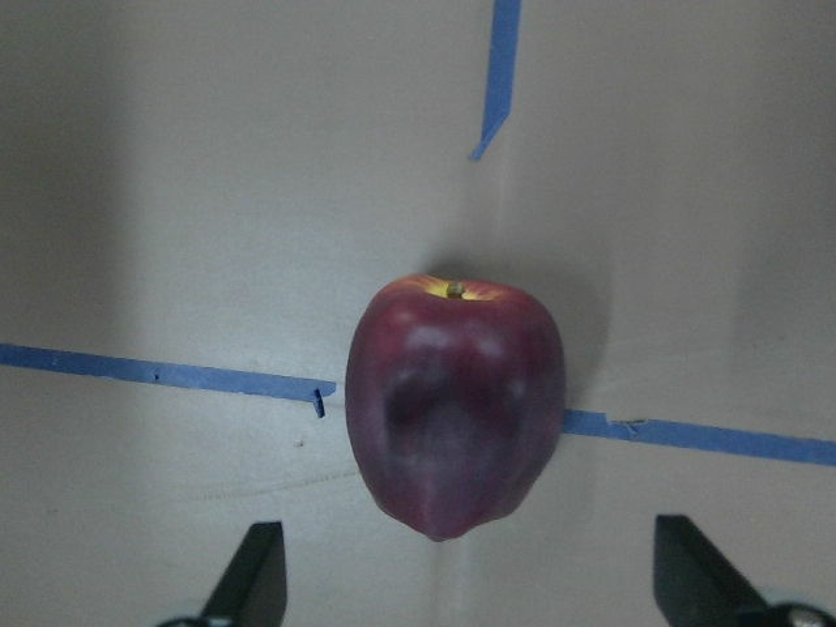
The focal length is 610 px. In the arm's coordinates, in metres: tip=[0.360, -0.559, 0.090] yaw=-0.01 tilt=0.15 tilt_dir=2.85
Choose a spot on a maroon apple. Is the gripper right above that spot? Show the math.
Maroon apple: pixel (455, 405)
Where the gripper would land: (472, 492)
Error right in the image ≈ -0.004 m
Error up in the image ≈ 0.028 m
Image right, in the arm's axes = (cos(yaw), sin(yaw)) = (cos(-0.01), sin(-0.01)) = (1.000, -0.010)
Image up, in the arm's axes = (-sin(yaw), cos(yaw)) = (0.010, 1.000)
Move = error right × image right + error up × image up = -0.004 × (1.000, -0.010) + 0.028 × (0.010, 1.000) = (-0.004, 0.028) m
New position = tip + move = (0.360, -0.559) + (-0.004, 0.028) = (0.356, -0.531) m
Distance to move = √((-0.004)² + 0.028²) = 0.028 m
Lined up (within 0.02 m)? 0.028 ≥ 0.02, so no
